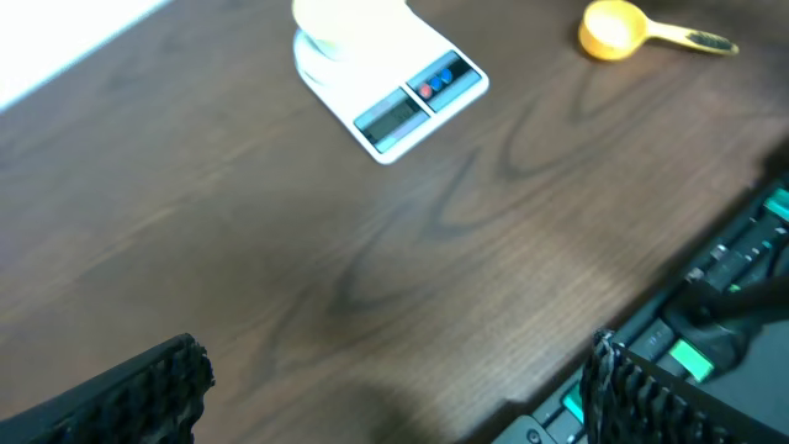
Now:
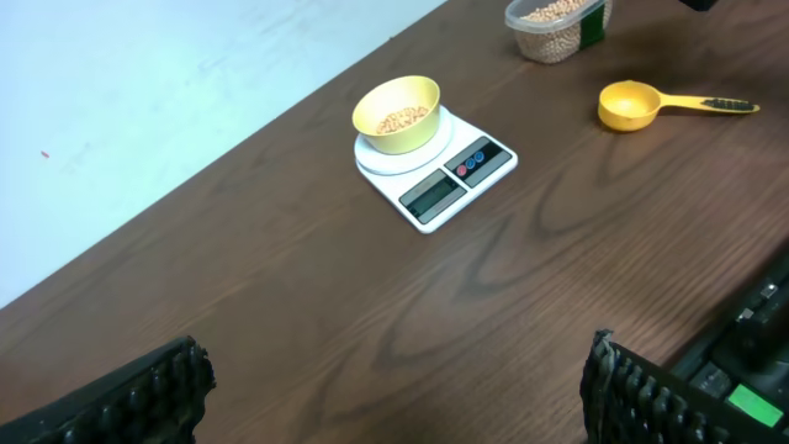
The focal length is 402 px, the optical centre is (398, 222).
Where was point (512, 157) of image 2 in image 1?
[482, 79]
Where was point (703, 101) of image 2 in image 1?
[688, 35]
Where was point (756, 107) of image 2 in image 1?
[734, 48]
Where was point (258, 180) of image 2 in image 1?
[170, 76]
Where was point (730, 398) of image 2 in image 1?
[671, 352]
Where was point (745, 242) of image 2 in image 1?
[701, 197]
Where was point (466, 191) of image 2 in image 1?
[429, 117]
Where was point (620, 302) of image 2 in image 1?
[582, 253]
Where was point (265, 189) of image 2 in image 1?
[181, 89]
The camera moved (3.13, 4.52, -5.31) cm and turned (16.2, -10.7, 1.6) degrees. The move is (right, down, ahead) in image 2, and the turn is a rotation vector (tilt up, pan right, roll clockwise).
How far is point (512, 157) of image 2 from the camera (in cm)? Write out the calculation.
In image 1: (482, 79)
Lens distortion: small
Without the rotation = (482, 79) rotated by (-16.2, 10.7, -1.6) degrees = (555, 191)
Parallax in x = 555 − 512 = 43 px
Pixels from centre = 555 − 398 = 157 px
Depth = (focal length × move right − pixels from centre × move ahead) / parallax = (402 × 3.13 − 157 × (-5.31)) / 43 = (1258.26 − (-833.67)) / 43 = 2091.93 / 43 = 48.6 cm
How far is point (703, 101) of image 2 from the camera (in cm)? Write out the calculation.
In image 1: (688, 35)
Lens distortion: small
Without the rotation = (688, 35) rotated by (-16.2, 10.7, -1.6) degrees = (779, 132)
Parallax in x = 779 − 703 = 76 px
Pixels from centre = 779 − 398 = 381 px
Depth = (focal length × move right − pixels from centre × move ahead) / parallax = (402 × 3.13 − 381 × (-5.31)) / 76 = (1258.26 − (-2023.11)) / 76 = 3281.37 / 76 = 43.2 cm
